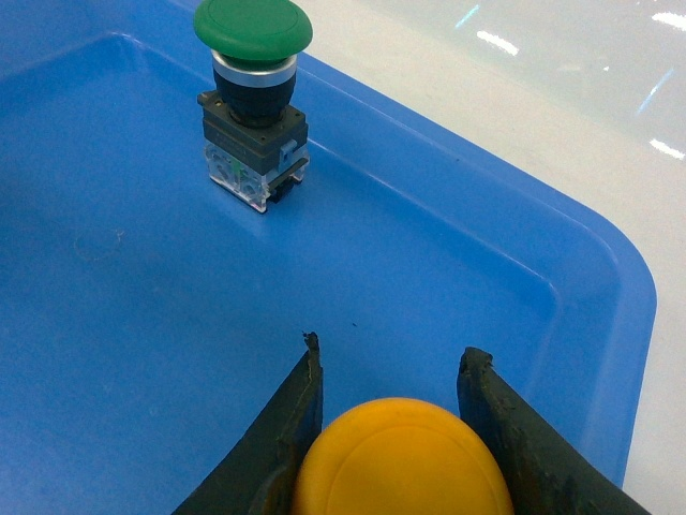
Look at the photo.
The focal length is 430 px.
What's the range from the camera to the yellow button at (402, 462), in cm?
Approximately 6.9 cm.

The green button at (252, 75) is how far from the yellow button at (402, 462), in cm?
About 12.3 cm apart.

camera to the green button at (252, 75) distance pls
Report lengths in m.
0.138 m.

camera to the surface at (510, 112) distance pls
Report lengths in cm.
27.7 cm.

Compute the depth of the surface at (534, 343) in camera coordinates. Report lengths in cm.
The camera is 17.6 cm from the surface at (534, 343).

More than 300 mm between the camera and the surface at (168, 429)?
No.

